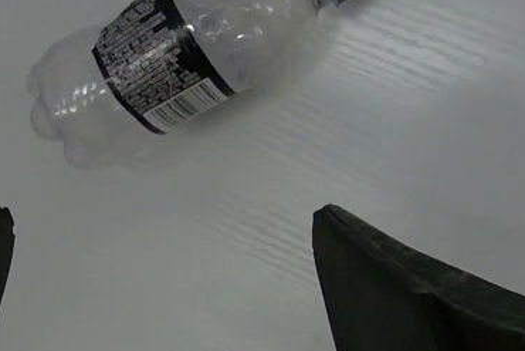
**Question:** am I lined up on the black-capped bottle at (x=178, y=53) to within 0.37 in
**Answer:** no

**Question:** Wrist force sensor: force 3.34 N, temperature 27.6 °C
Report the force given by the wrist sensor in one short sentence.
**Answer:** The wrist sensor reads a force of 3.34 N.

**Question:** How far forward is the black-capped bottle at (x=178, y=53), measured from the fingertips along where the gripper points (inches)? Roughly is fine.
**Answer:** roughly 4 in

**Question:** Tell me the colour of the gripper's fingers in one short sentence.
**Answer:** The gripper's fingers are black.

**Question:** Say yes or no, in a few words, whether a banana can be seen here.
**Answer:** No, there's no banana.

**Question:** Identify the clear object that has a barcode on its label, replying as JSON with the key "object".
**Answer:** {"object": "plastic bottle"}

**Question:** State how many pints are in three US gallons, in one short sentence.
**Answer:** There are 24 US pints in three US gallons.

